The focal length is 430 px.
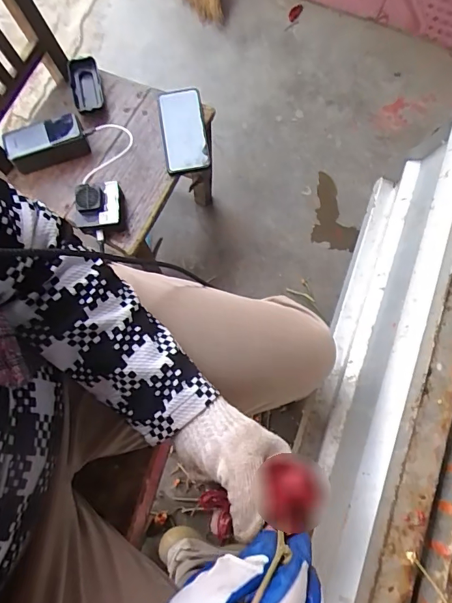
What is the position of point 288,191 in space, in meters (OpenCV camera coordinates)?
(0.166, -0.290, 1.147)

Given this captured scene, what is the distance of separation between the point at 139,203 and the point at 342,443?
1.645ft

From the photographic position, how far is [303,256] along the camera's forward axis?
108.6 cm

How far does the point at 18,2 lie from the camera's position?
62.4cm

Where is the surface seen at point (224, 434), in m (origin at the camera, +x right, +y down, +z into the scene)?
(-0.001, 0.103, 0.335)

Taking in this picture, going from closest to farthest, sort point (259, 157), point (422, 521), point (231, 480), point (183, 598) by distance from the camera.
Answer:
1. point (183, 598)
2. point (231, 480)
3. point (422, 521)
4. point (259, 157)

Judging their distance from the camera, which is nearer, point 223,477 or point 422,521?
point 223,477

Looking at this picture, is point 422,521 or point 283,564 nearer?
point 283,564

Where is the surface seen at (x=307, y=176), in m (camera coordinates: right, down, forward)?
(0.216, -0.333, 1.153)

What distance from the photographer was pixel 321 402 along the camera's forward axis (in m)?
0.664

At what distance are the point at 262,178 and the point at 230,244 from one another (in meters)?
0.193

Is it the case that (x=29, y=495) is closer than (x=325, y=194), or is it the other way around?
(x=29, y=495)

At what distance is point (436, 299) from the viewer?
45.2 centimetres

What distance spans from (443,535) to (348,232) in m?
0.815

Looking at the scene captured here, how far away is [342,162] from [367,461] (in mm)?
926

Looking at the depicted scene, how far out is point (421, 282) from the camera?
51.8 cm

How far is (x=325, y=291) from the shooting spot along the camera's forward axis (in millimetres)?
1053

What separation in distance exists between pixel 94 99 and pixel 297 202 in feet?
1.866

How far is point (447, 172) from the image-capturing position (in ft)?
1.852

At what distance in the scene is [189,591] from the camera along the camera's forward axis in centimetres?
27.8

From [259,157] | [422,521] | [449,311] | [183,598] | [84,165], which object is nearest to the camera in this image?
[183,598]

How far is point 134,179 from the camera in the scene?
2.509 feet

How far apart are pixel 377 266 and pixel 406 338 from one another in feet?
0.670
